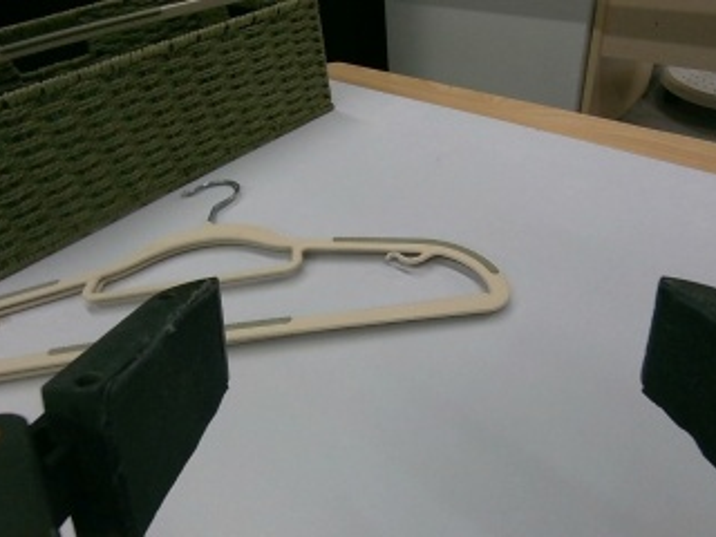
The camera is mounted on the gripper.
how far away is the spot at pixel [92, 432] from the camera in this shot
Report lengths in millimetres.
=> 63
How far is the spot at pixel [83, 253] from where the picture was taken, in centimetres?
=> 40.7
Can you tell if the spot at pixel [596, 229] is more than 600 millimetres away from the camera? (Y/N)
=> N.
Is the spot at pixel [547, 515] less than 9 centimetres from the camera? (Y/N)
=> N.
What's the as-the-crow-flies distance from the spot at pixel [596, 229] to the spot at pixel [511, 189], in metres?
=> 0.079
